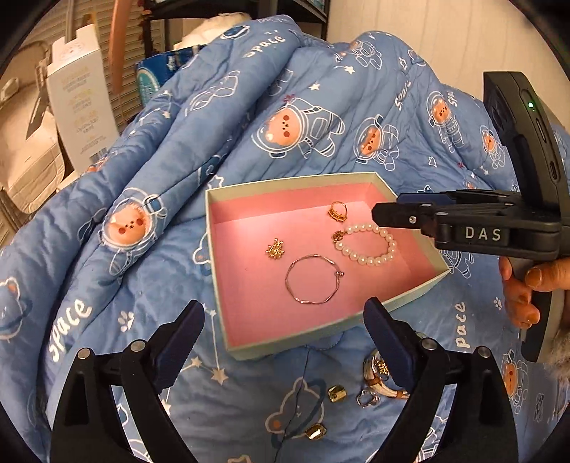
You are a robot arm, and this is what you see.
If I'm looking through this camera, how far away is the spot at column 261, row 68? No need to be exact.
approximately 213 millimeters
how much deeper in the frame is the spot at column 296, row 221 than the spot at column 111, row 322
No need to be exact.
approximately 110 millimeters
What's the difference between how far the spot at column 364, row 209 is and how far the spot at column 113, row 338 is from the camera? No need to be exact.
approximately 142 millimeters
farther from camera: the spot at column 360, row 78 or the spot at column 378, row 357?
the spot at column 360, row 78
